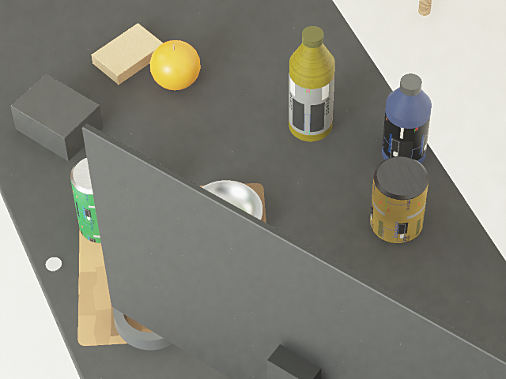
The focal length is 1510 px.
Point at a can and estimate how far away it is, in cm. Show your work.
Position in the image: (398, 199)
Edges: (371, 197), (425, 202)
Size in the image = sqrt((425 - 371)^2 + (202 - 197)^2) = 54 px
True size ≈ 7.3 cm
Distance from the camera = focal length * true size / size in the image = 1510 * 7.3 / 54 = 204.1 cm
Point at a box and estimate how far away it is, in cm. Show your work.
Position in the image: (55, 116)
Edges: (40, 143), (73, 90)
Size in the image = sqrt((73 - 40)^2 + (143 - 90)^2) = 62 px
True size ≈ 9.1 cm
Distance from the camera = focal length * true size / size in the image = 1510 * 9.1 / 62 = 221.6 cm
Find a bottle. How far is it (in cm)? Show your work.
Position in the image: (407, 120)
Edges: (385, 115), (429, 119)
Size in the image = sqrt((429 - 385)^2 + (119 - 115)^2) = 44 px
True size ≈ 6.2 cm
Distance from the camera = focal length * true size / size in the image = 1510 * 6.2 / 44 = 212.8 cm
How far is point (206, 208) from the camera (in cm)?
156.8
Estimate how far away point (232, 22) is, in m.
2.360
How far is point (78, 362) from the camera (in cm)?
199.1
